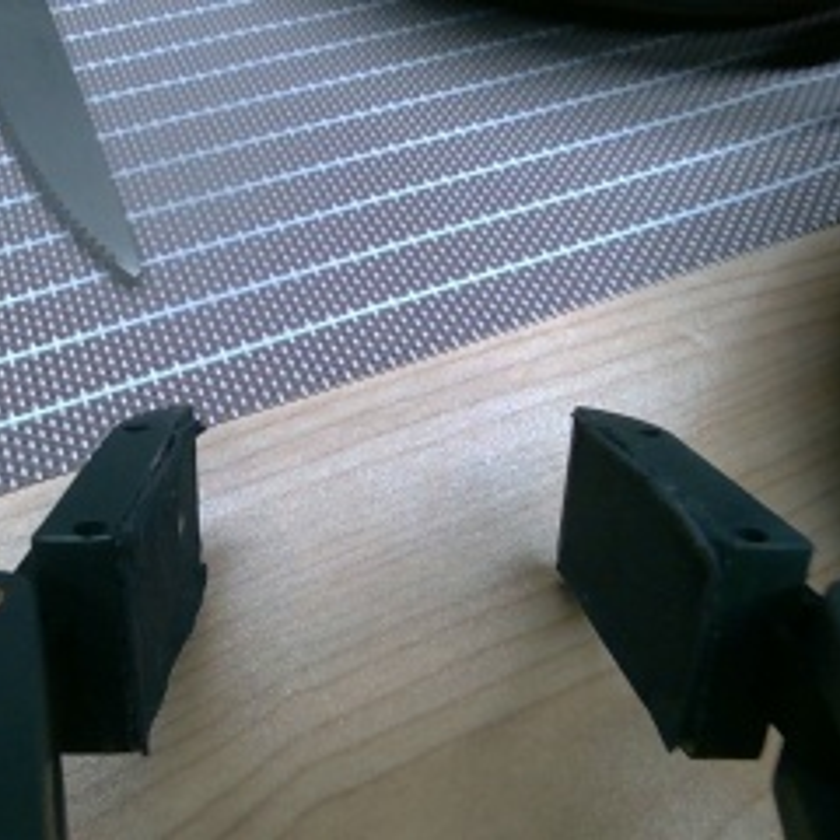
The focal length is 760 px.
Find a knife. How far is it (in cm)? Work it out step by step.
Pixel: (43, 89)
Opposite edges: (17, 154), (92, 125)
Apparent size = √((92 − 17)² + (154 − 125)²) = 80 px
Physical size ≈ 1.7 cm
Distance = focal length × physical size ÷ apparent size = 760 × 1.7 ÷ 80 = 16.1 cm
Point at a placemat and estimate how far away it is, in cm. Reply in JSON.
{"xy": [418, 169], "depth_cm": 15.3}
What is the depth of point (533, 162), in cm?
15.4
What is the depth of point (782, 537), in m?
0.066
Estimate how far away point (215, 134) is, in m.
0.158
